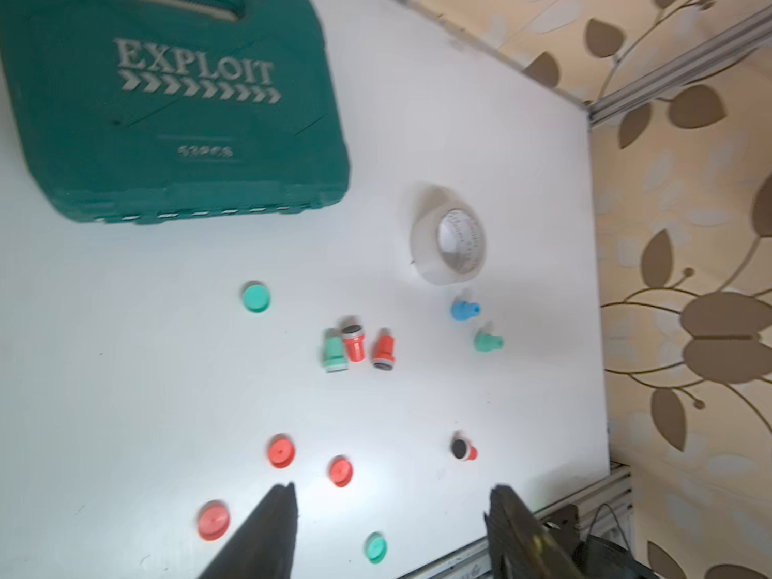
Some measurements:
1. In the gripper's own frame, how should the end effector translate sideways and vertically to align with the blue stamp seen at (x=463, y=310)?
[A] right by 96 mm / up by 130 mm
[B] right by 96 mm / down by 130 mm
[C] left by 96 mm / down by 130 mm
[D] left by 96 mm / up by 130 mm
B
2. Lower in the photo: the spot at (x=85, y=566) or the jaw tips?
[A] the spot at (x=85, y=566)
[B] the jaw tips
A
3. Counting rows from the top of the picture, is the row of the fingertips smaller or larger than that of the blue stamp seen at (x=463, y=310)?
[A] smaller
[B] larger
B
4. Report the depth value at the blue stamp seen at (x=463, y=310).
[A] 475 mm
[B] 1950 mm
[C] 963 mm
A
